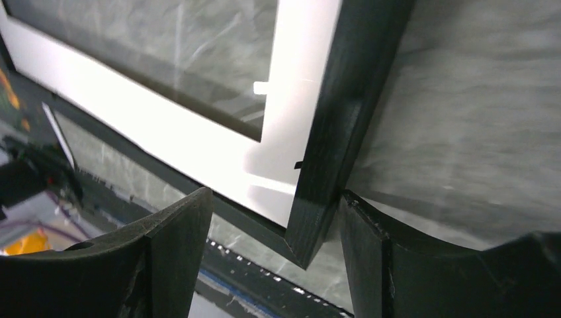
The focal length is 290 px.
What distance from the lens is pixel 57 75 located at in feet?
0.885

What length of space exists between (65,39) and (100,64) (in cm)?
4.7

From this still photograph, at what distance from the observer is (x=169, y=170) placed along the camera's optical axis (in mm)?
240

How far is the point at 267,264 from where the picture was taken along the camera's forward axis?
0.240 m

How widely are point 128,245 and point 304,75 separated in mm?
101

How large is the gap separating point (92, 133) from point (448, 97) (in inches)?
12.23

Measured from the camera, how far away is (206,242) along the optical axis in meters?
0.278

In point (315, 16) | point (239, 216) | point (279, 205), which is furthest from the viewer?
point (239, 216)

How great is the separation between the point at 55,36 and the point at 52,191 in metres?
0.304

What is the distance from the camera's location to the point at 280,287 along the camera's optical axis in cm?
24.5

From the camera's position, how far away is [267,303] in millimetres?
270

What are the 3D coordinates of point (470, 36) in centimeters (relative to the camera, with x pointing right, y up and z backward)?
(6.3, 4.1, -9.8)

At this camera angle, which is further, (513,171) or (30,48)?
(30,48)

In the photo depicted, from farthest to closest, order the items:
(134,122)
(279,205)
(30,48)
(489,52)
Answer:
(30,48) > (134,122) > (279,205) > (489,52)

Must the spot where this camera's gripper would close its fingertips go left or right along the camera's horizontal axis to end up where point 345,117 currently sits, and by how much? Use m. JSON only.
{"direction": "right", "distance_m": 0.032}

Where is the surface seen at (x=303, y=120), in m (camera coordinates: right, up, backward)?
(0.009, 0.019, -0.149)

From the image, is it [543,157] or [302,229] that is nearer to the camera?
[543,157]

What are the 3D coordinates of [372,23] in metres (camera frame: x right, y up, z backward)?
(0.032, 0.049, -0.105)

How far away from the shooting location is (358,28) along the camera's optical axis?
0.353 ft

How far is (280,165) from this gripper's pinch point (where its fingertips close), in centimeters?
2.7

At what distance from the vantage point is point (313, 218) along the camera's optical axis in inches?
6.43

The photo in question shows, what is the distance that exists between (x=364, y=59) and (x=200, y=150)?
139 millimetres

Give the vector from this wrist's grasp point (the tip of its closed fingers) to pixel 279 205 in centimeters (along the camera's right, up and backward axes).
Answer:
(0.2, -1.2, -3.9)

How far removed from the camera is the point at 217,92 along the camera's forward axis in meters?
0.174

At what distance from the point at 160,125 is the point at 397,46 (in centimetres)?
17.9

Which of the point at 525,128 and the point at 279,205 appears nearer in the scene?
the point at 525,128

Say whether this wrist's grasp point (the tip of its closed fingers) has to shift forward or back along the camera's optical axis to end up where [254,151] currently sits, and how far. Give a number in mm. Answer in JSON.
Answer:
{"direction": "forward", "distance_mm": 29}
